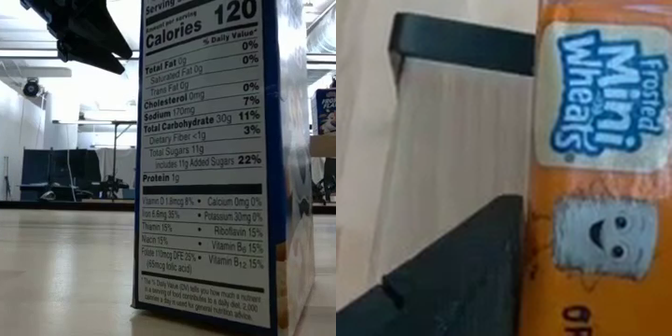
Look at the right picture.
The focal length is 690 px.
The camera sees the orange-pink cereal box at x=658, y=230 at a depth of 0.09 m.
The direct distance between point x=634, y=311 and the orange-pink cereal box at x=658, y=230 works out to 0.01 m.
The distance from point x=379, y=122 to point x=636, y=79 is 0.28 m.
Point x=634, y=311 lies at roughly 0.09 m from the camera.
Looking through the camera, point x=379, y=122 is about 0.36 m away.
Along the camera's viewing axis, point x=636, y=79 is 0.09 m out.
